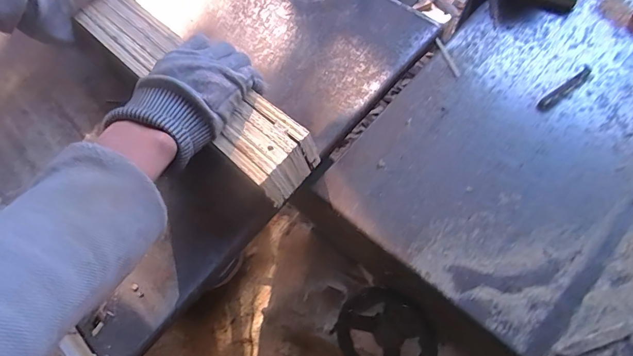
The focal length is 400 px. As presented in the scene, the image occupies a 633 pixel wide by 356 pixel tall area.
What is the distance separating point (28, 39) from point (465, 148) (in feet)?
2.081

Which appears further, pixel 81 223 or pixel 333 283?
pixel 333 283

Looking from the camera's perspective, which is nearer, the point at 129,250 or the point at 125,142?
the point at 129,250

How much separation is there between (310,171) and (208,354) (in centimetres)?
86.9

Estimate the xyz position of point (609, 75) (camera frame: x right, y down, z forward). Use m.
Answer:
(0.301, -0.106, 0.408)

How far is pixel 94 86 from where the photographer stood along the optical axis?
0.521 meters

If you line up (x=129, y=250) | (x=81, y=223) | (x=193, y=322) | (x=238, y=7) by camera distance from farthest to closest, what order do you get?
1. (x=193, y=322)
2. (x=238, y=7)
3. (x=129, y=250)
4. (x=81, y=223)

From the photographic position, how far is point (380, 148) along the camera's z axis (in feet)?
1.376

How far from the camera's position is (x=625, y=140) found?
0.379 m

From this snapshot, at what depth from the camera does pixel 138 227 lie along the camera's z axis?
278mm

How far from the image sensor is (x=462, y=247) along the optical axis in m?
0.364

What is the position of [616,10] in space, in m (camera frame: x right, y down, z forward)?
(0.330, -0.184, 0.436)

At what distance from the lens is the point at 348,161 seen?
0.421 m

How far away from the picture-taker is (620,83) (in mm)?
402

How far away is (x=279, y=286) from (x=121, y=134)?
2.210 feet

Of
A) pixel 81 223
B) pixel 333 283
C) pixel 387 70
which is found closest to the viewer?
pixel 81 223

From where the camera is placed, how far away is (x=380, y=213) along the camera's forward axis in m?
0.387

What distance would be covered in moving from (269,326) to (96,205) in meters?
0.755

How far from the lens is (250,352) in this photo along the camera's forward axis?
3.331 feet

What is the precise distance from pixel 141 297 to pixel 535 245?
0.376 meters

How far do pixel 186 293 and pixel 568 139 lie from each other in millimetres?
405

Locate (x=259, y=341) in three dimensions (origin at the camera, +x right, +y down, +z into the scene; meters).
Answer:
(-0.145, 0.411, 0.999)

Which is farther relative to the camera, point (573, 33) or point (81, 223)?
point (573, 33)
